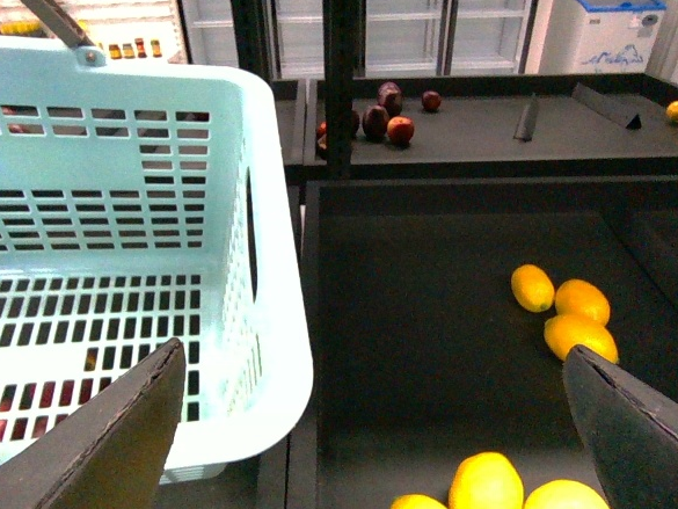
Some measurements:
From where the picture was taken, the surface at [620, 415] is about 8.3 cm away.
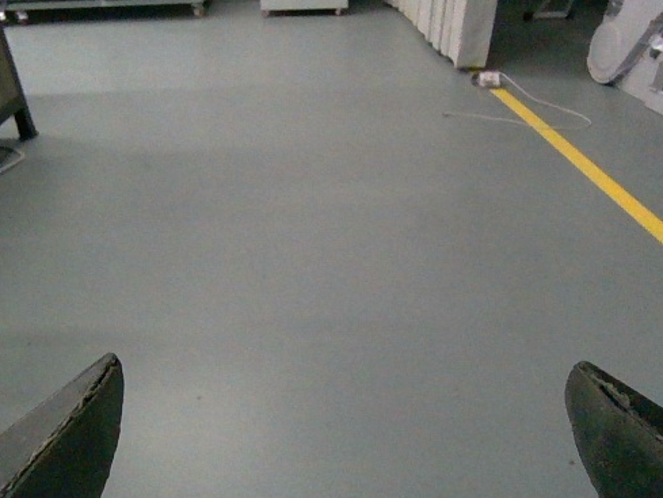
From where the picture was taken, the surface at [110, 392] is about 8.9 cm away.
